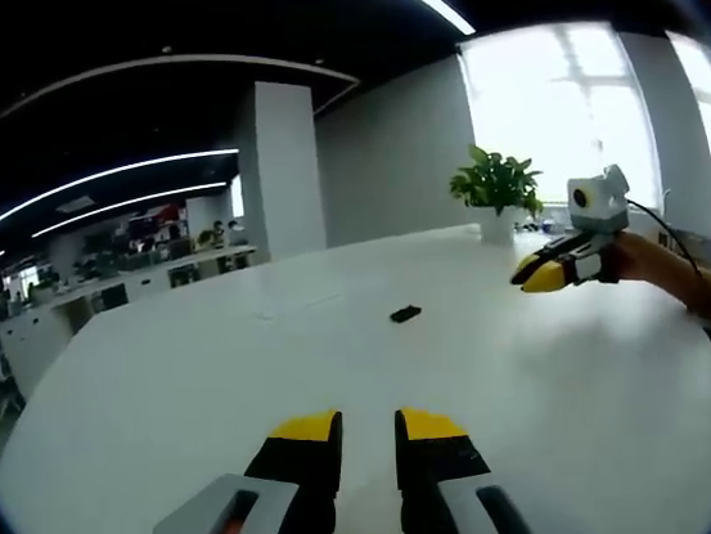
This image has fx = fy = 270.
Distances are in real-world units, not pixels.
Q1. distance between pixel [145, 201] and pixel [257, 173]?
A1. 3.29 m.

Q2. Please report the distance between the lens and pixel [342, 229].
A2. 4.22 m.

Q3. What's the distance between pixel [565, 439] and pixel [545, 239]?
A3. 0.99 m.

